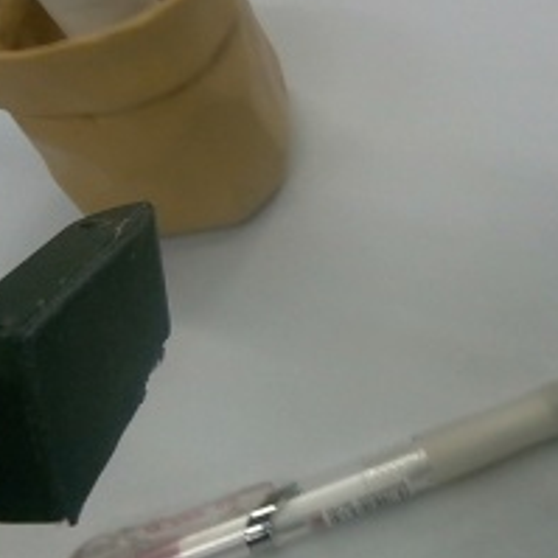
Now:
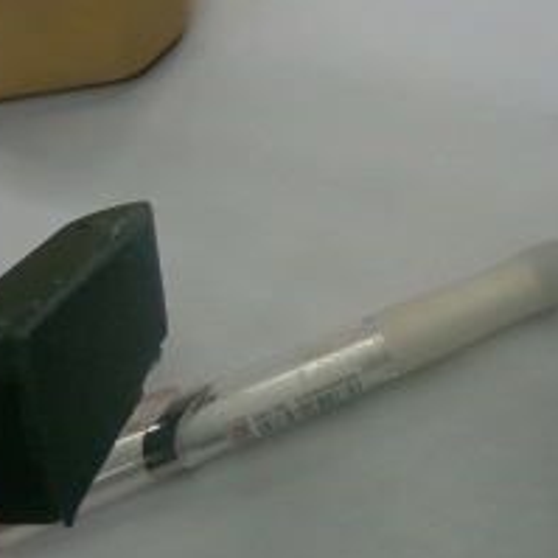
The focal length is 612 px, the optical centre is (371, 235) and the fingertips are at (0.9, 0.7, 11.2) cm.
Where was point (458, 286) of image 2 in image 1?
[487, 414]
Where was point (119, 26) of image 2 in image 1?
[233, 190]
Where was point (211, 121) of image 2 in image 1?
[300, 261]
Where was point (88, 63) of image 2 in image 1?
[209, 216]
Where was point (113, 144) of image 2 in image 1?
[225, 278]
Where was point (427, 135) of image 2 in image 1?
[472, 278]
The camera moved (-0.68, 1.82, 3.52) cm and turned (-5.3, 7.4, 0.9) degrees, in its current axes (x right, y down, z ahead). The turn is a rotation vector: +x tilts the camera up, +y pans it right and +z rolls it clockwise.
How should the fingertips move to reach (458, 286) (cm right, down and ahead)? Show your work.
Same point in image 1: (487, 414)
Lens distortion: small
Corrected for the turn = (487, 414) rotated by (5.3, -7.4, -0.9) degrees = (407, 350)
Disparity in y = 350 - 286 = 64 px
Pixels from centre = 350 - 235 = 115 px
Depth = (focal length * move down - pixels from centre * move ahead) / disparity = (612 * 1.82 - 115 * 3.52) / 64 = (1113.84 - 404.8) / 64 = 709.04 / 64 = 11.1 cm
Right of the camera = (x - centre x) * depth / focal length = (458 - 371) * 11.1 / 612 = 1.6 cm
Down from the camera = (y - centre y) * depth / focal length = (286 - 235) * 11.1 / 612 = 0.9 cm
From the fingertips = (right, down, depth) - fingertips = (1.6, 0.9, 11.1) - (0.9, 0.7, 11.2) = (0.7, 0.2, -0.1) cm
If I closed now, would that point be between the fingertips? yes
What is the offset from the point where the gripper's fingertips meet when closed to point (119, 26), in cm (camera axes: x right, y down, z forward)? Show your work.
Same point in image 1: (233, 190)
Lens distortion: small
Corrected for the turn = (233, 190) rotated by (5.3, -7.4, -0.9) degrees = (144, 132)
Disparity in y = 132 - 26 = 106 px
Pixels from centre = 132 - 235 = -103 px
Depth = (focal length * move down - pixels from centre * move ahead) / disparity = (612 * 1.82 - (-103) * 3.52) / 106 = (1113.84 - (-362.56)) / 106 = 1476.4 / 106 = 13.9 cm
Right of the camera = (x - centre x) * depth / focal length = (119 - 371) * 13.9 / 612 = -5.7 cm
Down from the camera = (y - centre y) * depth / focal length = (26 - 235) * 13.9 / 612 = -4.7 cm
From the fingertips = (right, down, depth) - fingertips = (-5.7, -4.7, 13.9) - (0.9, 0.7, 11.2) = (-6.6, -5.4, 2.7) cm
If I closed now, would that point be between the fingertips? no
